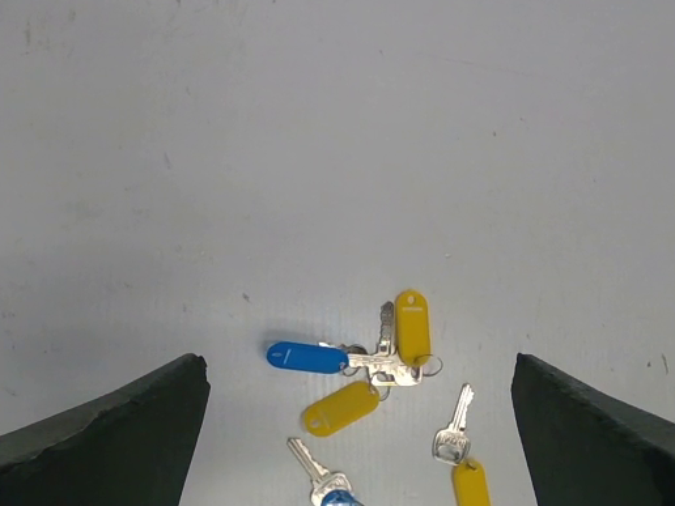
The separation between the fingertips and the yellow key at <410, 306> measures 18.3 cm.
Along the tool axis, the yellow-tagged key at <352, 402> sits beyond the tool tip by 6.9 cm.
The lateral shift required before the jaws line up with the yellow-tagged key at <352, 402> is 0.6 cm left.
